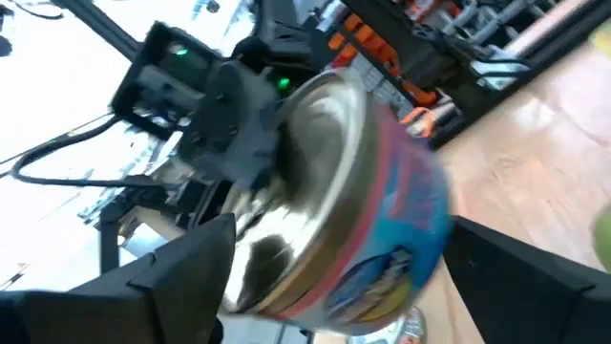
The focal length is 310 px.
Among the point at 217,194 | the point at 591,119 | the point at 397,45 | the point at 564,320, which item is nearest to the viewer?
the point at 564,320

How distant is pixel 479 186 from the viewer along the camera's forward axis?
38.3 centimetres

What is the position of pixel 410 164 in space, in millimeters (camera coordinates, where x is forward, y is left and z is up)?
(93, -31, 3)

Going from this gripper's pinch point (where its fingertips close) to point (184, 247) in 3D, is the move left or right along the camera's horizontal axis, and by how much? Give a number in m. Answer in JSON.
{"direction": "left", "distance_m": 0.041}

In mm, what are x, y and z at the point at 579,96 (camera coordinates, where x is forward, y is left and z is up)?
(352, -311, 89)

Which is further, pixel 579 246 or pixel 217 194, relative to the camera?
pixel 579 246

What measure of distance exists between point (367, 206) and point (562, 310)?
4.5 centimetres

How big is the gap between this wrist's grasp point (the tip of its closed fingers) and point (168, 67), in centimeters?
12.6

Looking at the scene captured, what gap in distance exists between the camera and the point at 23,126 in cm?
230.5

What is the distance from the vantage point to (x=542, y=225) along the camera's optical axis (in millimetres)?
282

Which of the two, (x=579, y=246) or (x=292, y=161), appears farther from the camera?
(x=579, y=246)

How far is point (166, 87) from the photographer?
16.1 centimetres

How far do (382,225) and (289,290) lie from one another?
0.105 feet

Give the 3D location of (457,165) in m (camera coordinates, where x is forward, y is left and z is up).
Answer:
(0.451, -0.219, 0.011)

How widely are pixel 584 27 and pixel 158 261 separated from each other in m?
0.567

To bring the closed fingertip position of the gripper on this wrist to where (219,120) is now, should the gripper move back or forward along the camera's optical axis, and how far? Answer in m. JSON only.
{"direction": "forward", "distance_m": 0.035}

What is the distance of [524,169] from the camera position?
1.126 ft

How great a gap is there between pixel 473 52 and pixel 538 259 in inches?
19.09

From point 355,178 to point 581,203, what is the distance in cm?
29.2

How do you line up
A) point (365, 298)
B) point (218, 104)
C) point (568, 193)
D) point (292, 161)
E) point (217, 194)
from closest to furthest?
point (365, 298)
point (292, 161)
point (218, 104)
point (217, 194)
point (568, 193)

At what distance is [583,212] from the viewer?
26.0 cm

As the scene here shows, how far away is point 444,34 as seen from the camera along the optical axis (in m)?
0.453

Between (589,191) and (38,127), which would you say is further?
(38,127)

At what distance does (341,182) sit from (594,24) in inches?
20.81

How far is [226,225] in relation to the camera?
0.096m

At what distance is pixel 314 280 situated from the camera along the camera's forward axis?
8.7 cm

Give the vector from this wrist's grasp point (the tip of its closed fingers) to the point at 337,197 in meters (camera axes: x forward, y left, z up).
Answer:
(-0.026, 0.003, 0.012)
